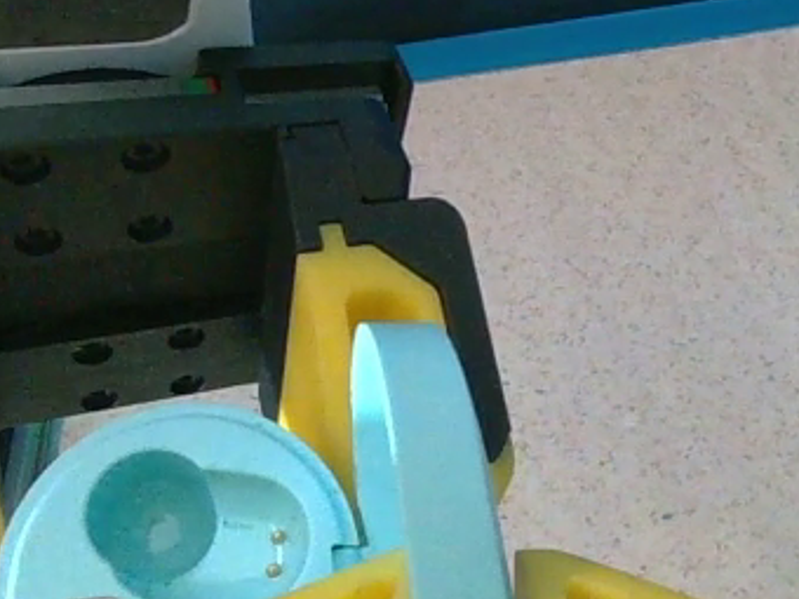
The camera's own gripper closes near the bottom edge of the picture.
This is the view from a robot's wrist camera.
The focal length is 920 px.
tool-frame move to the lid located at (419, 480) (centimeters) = left: 0.5, up: 2.1, back: 0.7
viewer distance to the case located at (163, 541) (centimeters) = 10.7
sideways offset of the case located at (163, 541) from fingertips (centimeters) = left: 3.7
